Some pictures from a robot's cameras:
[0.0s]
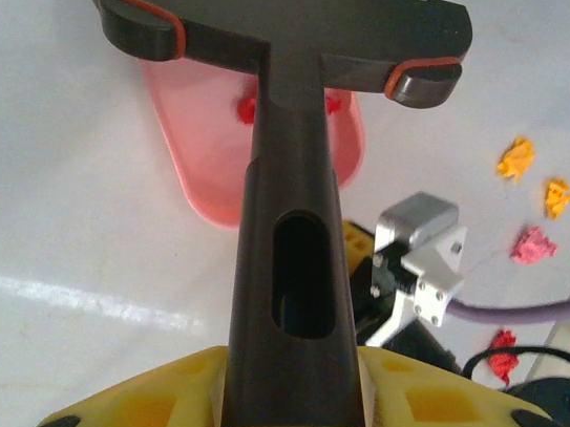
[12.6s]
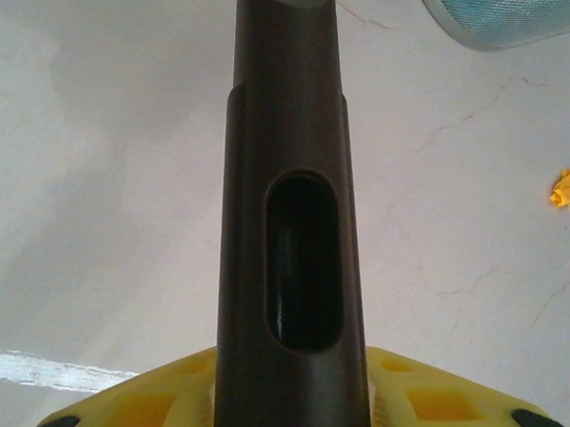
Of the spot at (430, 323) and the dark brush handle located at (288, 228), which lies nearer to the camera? The dark brush handle located at (288, 228).
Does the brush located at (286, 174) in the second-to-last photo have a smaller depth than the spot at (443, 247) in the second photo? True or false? True.
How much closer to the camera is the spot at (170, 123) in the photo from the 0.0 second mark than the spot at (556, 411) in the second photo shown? 25.1 cm.
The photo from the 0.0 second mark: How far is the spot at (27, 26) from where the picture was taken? 20.8 cm.
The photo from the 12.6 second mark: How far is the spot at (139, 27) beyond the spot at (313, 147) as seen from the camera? 20.0 cm.
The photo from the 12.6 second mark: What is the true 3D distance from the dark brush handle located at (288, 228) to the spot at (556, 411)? 60.2 cm.
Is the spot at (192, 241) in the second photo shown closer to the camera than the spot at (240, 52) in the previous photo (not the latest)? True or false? False.
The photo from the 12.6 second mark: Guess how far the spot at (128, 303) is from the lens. 27.8 cm.
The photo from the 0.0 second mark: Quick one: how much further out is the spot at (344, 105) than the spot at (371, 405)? 23.1 cm.
